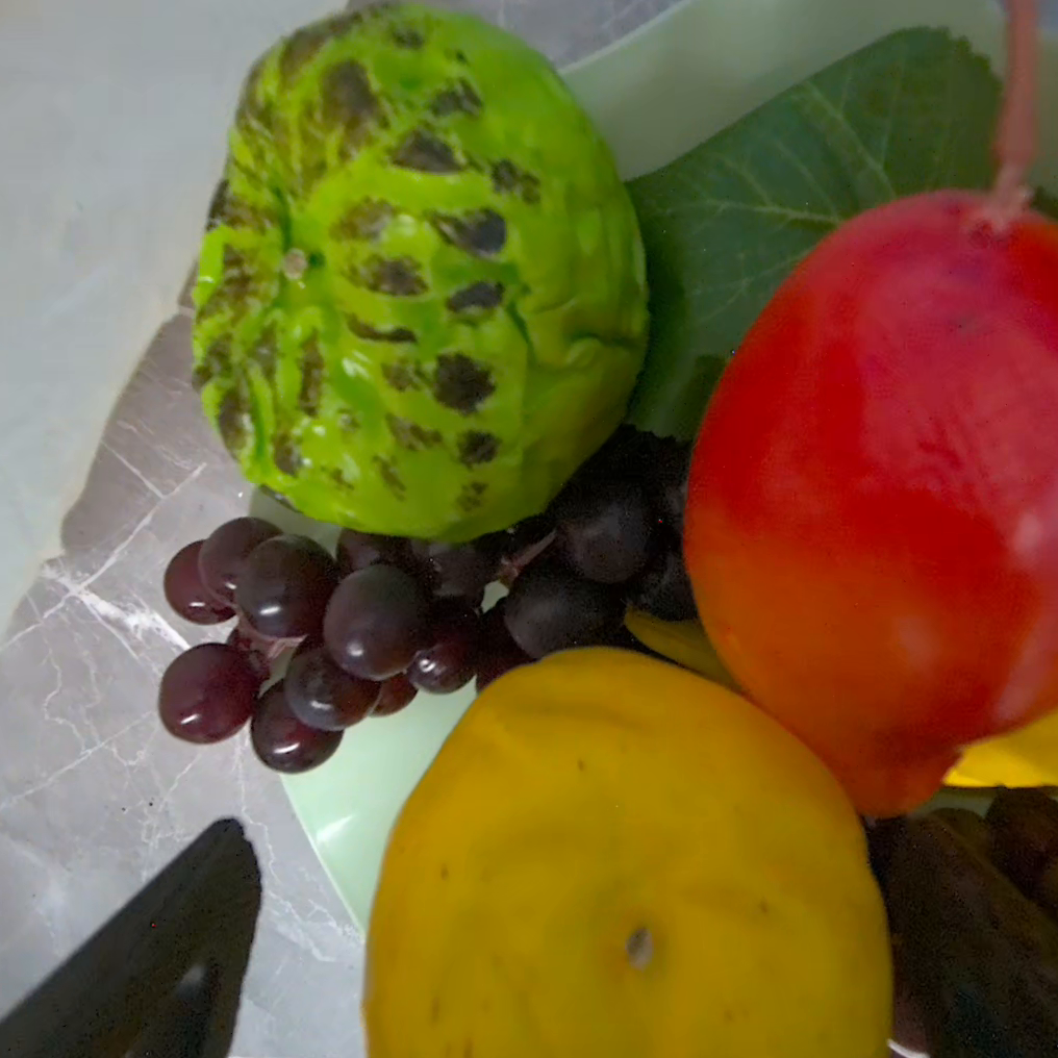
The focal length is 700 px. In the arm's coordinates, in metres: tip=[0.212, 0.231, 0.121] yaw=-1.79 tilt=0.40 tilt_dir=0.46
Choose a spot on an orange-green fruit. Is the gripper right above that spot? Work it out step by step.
Orange-green fruit: at (625, 936)
Spot straight below the gripper: (576, 856)
Gap right in the picture ≈ 0.011 m
Gap up in the picture ≈ 0.007 m (measured parallel to the ground, though from here the point appears below the landing spot)
Picture right, in the arm's axes = (cos(yaw), sin(yaw)) = (cos(-1.79), sin(-1.79)) = (-0.217, -0.976)
Picture up, in the arm's axes = (-sin(yaw), cos(yaw)) = (0.976, -0.217)
Move = gap right * picture right + gap up * picture up = 0.011 * (-0.217, -0.976) + 0.007 * (0.976, -0.217) = (0.004, -0.012) m
Goal = tip + move = (0.212, 0.231) + (0.004, -0.012) = (0.216, 0.219) m
Length of the move = sqrt(0.004^2 + (-0.012)^2) = 0.013 m
Lined up (within 0.02 m)? 0.013 < 0.02, so yes
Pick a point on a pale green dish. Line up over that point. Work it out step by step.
Pale green dish: at (729, 47)
Spot straight below the gripper: (576, 856)
Gap right in the picture ≈ 0.014 m
Gap up in the picture ≈ 0.112 m
Picture right, in the arm's axes = (cos(yaw), sin(yaw)) = (cos(-1.79), sin(-1.79)) = (-0.217, -0.976)
Picture up, in the arm's axes = (-sin(yaw), cos(yaw)) = (0.976, -0.217)
Move = gap right * picture right + gap up * picture up = 0.014 * (-0.217, -0.976) + 0.112 * (0.976, -0.217) = (0.106, -0.038) m
Goal = tip + move = (0.212, 0.231) + (0.106, -0.038) = (0.318, 0.193) m
Length of the move = sqrt(0.106^2 + (-0.038)^2) = 0.113 m
Already lined up (within 0.02 m)? 0.113 >= 0.02, so no
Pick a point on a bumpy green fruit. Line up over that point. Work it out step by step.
Bumpy green fruit: at (424, 295)
Spot straight below the gripper: (576, 856)
Gap right in the picture ≈ -0.016 m
Gap up in the picture ≈ 0.069 m
Picture right, in the arm's axes = (cos(yaw), sin(yaw)) = (cos(-1.79), sin(-1.79)) = (-0.217, -0.976)
Picture up, in the arm's axes = (-sin(yaw), cos(yaw)) = (0.976, -0.217)
Move = gap right * picture right + gap up * picture up = -0.016 * (-0.217, -0.976) + 0.069 * (0.976, -0.217) = (0.071, 0.001) m
Goal = tip + move = (0.212, 0.231) + (0.071, 0.001) = (0.283, 0.232) m
Length of the move = sqrt(0.071^2 + 0.001^2) = 0.071 m
Already lined up (within 0.02 m)? 0.071 >= 0.02, so no
